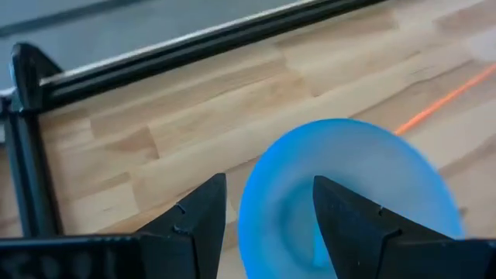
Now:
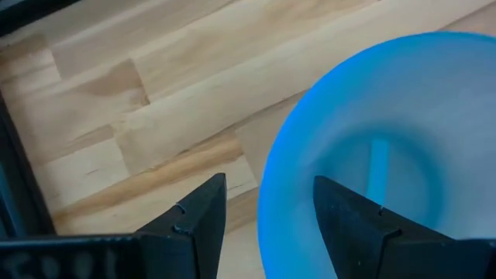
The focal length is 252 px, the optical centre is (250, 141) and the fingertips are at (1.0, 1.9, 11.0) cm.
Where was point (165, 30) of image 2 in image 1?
[174, 109]
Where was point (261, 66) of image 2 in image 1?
[239, 135]
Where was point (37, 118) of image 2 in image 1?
[70, 167]
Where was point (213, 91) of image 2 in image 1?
[205, 151]
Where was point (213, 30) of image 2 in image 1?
[208, 111]
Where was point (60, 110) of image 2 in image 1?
[89, 161]
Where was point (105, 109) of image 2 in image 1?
[125, 161]
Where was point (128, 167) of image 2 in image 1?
[138, 205]
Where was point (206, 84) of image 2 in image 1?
[201, 145]
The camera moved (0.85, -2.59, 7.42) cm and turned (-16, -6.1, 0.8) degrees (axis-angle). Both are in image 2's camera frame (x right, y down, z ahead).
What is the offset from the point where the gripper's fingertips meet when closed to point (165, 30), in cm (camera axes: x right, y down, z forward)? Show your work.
In image 1: (174, 109)
Lens distortion: small
With the camera's turn undone = (174, 109) rotated by (16, 6.1, -0.8) degrees = (197, 36)
Parallax in x = 197 − 165 = 32 px
Pixels from centre = 197 − 250 = -53 px
Depth = (focal length × move right − pixels from centre × move ahead) / parallax = (252 × 0.85 − (-53) × 7.42) / 32 = (214.2 − (-393.26)) / 32 = 607.46 / 32 = 19.0 cm
Right of the camera ≈ -6.5 cm
Down from the camera ≈ -8.5 cm
From the fingertips = (right, down, depth) − fingertips = (-6.5, -8.5, 19.0) − (1.0, 1.9, 11.0) = (-7.5, -10.4, 8.0) cm
If I closed now, would that point be between the fingertips? no
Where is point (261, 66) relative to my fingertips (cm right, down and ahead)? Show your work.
In image 1: (239, 135)
Lens distortion: small
With the camera's turn undone = (239, 135) rotated by (16, 6.1, -0.8) degrees = (266, 62)
Parallax in x = 266 − 261 = 5 px, too small to triangulate
Depth by eye ≈ 17.9 cm
Right of the camera = (x − centre x) × depth / focal length = (261 − 250) × 17.9 / 252 = 0.8 cm
Down from the camera = (y − centre y) × depth / focal length = (66 − 141) × 17.9 / 252 = -5.3 cm
From the fingertips = (right, down, depth) − fingertips = (0.8, -5.3, 17.9) − (1.0, 1.9, 11.0) = (-0.2, -7.2, 6.9) cm
If I closed now, would that point be between the fingertips? no
